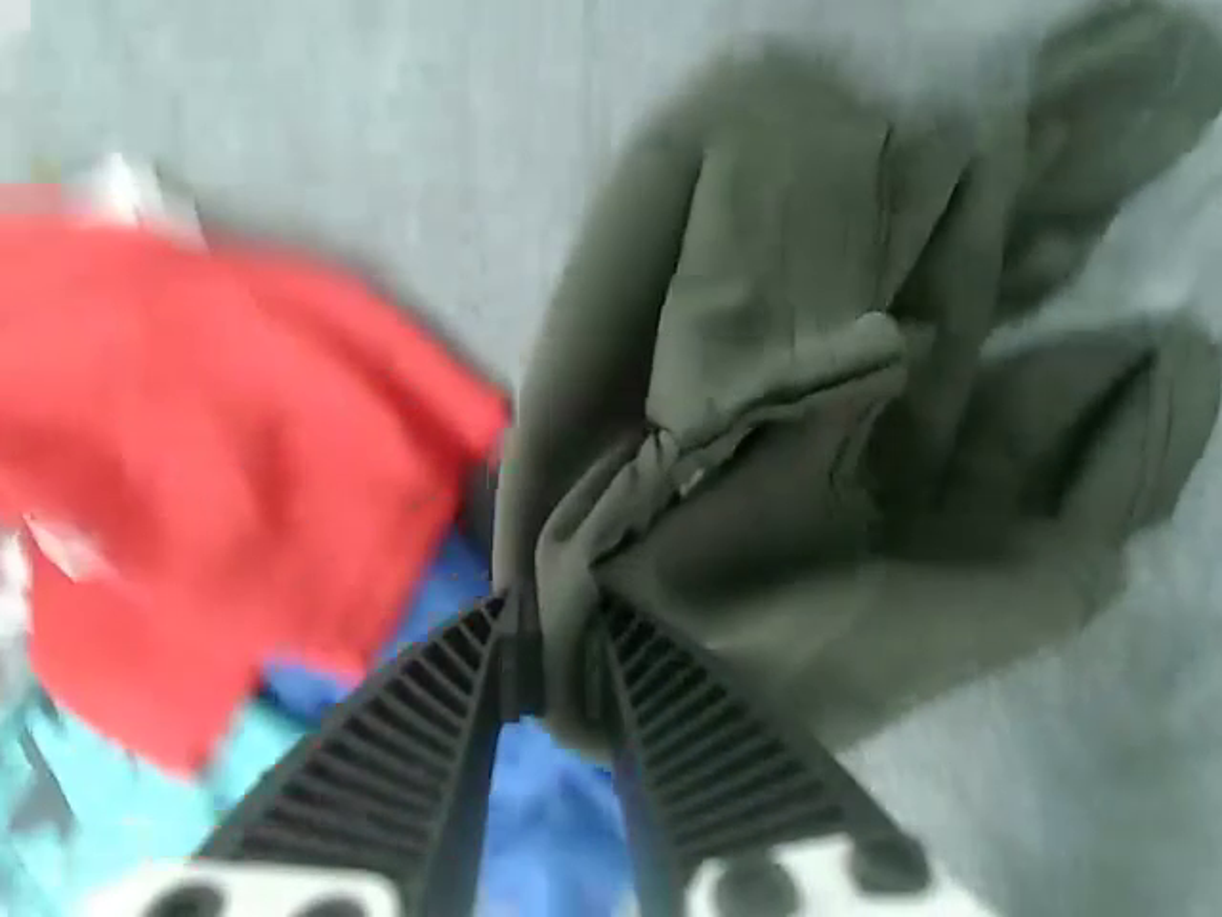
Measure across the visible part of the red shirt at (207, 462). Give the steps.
Physical size ≈ 15.6 cm
Edge pixels: (125, 748), (269, 250)
Size in pixels = √((269 − 125)² + (748 − 250)²) = 518 px
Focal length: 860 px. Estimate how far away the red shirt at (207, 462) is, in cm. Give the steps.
Distance from the camera = focal length × physical size / size in pixels = 860 × 15.6 / 518 = 25.9 cm
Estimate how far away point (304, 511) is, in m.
0.25
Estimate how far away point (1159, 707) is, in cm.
25.0
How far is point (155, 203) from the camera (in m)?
0.31
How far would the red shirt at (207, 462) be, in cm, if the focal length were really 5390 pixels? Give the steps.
Distance from the camera = focal length × physical size / size in pixels = 5390 × 15.6 / 518 = 162.3 cm
